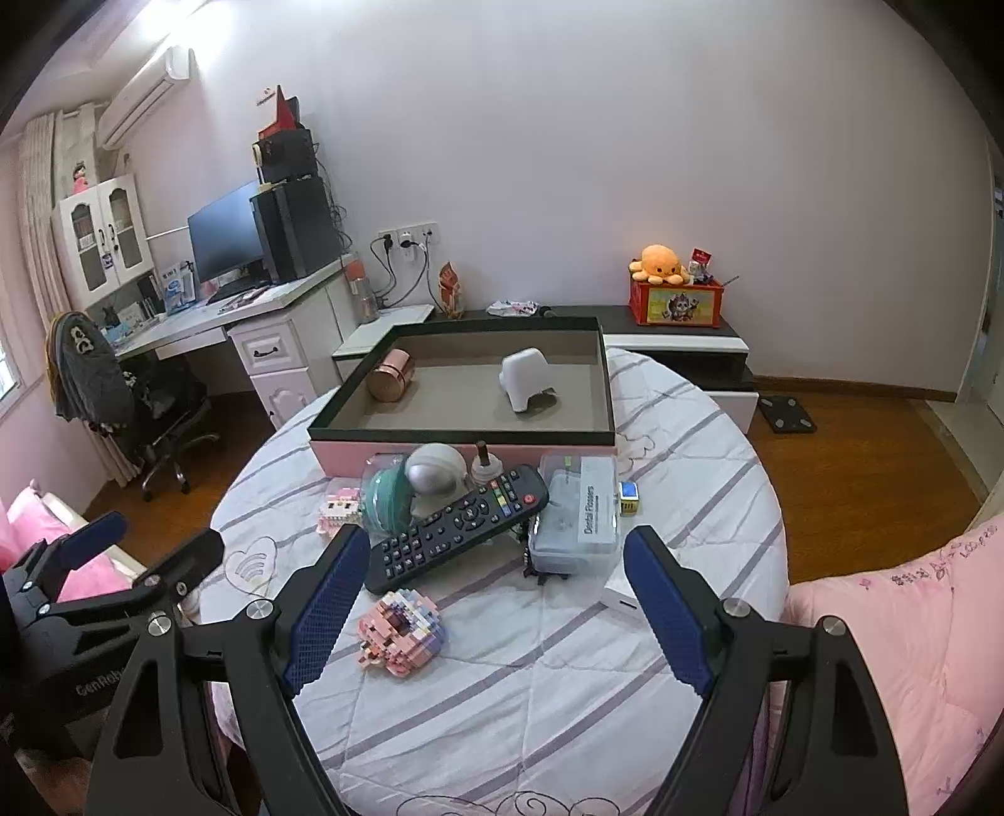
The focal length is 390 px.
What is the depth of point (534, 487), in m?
0.260
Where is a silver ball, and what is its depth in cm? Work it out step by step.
Pixel: (435, 471)
Edges: (405, 474), (466, 464)
Size in pixels = √((466 - 405)² + (474 - 464)²) = 62 px
Actual size ≈ 4.7 cm
Depth = focal length × actual size / size in pixels = 390 × 4.7 / 62 = 29.6 cm
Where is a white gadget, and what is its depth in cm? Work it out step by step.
Pixel: (526, 379)
Edges: (504, 390), (549, 367)
Size in pixels = √((549 - 504)² + (390 - 367)²) = 51 px
Actual size ≈ 5.4 cm
Depth = focal length × actual size / size in pixels = 390 × 5.4 / 51 = 41.3 cm
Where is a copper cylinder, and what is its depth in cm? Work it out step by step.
Pixel: (391, 374)
Edges: (375, 398), (410, 357)
Size in pixels = √((410 - 375)² + (398 - 357)²) = 54 px
Actual size ≈ 6.6 cm
Depth = focal length × actual size / size in pixels = 390 × 6.6 / 54 = 47.7 cm
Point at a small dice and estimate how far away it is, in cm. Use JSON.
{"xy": [629, 496], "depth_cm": 29.2}
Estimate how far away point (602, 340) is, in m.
0.426
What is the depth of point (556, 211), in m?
1.265
